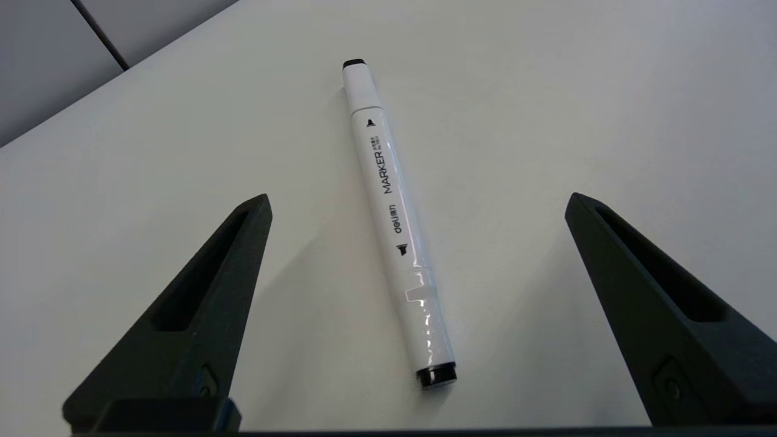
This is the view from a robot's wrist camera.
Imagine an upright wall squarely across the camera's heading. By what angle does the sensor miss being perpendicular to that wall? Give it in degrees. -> About 31°
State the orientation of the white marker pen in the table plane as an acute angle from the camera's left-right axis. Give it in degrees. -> About 77°
